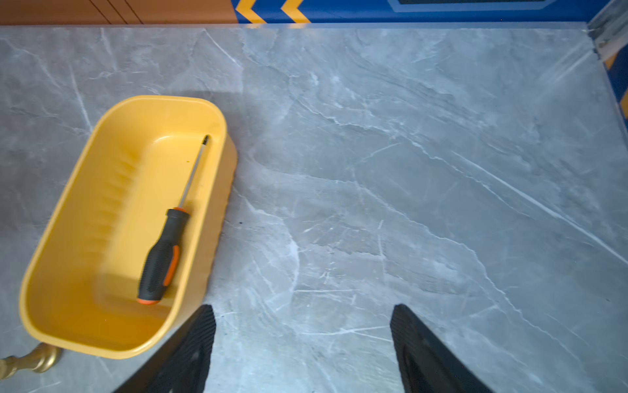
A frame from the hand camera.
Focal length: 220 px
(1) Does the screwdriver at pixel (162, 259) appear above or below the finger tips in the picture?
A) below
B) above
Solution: B
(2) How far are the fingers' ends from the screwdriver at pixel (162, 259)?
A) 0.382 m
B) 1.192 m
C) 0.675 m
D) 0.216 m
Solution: D
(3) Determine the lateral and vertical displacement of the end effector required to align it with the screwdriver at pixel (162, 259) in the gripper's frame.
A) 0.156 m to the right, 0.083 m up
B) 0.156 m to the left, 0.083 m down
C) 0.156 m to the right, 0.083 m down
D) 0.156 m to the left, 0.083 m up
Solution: B
